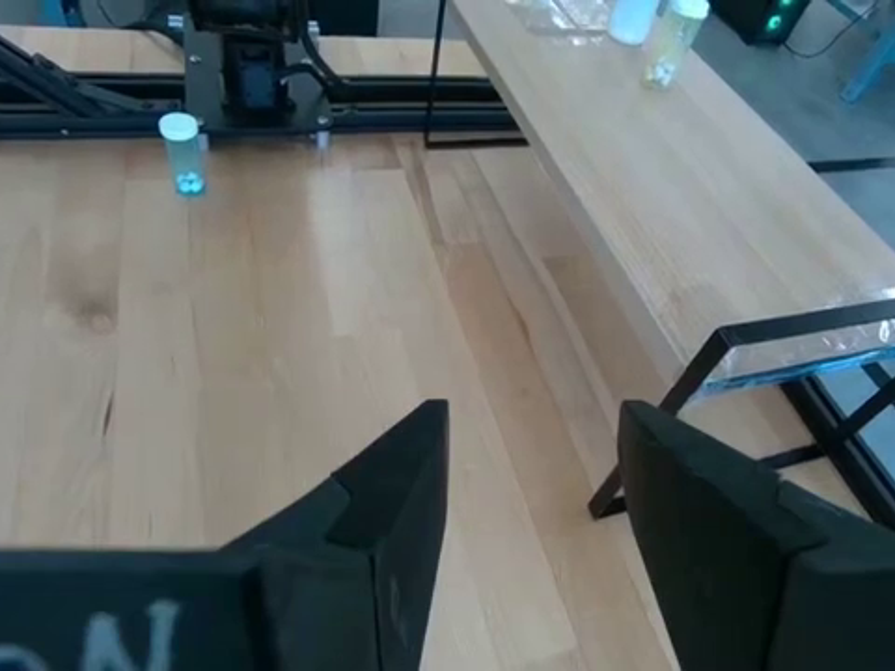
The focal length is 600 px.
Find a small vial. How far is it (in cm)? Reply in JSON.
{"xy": [176, 123], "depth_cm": 45.9}
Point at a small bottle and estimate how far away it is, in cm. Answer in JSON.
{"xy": [660, 73], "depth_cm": 45.7}
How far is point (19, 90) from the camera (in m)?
0.514
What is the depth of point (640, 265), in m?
0.323
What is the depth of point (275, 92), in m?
0.544
